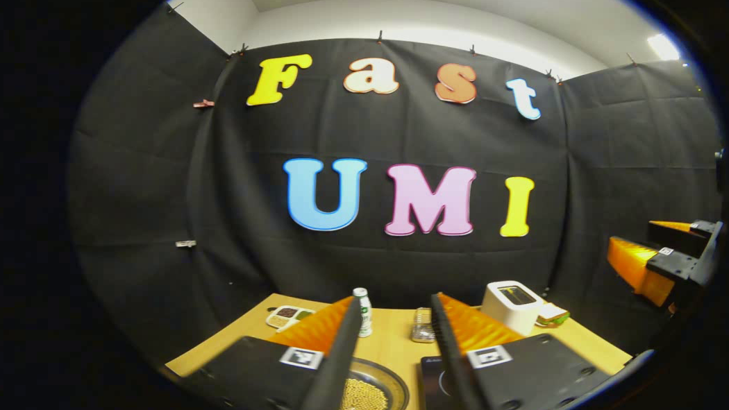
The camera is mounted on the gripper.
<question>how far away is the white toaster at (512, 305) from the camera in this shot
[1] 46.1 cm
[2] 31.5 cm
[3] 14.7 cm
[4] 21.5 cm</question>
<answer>[1] 46.1 cm</answer>
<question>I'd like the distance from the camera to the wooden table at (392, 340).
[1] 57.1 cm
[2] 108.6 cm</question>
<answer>[1] 57.1 cm</answer>
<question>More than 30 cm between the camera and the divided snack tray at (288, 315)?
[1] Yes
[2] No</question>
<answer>[1] Yes</answer>
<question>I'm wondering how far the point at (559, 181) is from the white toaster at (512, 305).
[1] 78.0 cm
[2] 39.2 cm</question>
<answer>[1] 78.0 cm</answer>
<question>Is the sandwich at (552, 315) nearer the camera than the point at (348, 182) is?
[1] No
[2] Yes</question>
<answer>[2] Yes</answer>
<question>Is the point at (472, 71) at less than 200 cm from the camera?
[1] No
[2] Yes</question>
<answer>[2] Yes</answer>
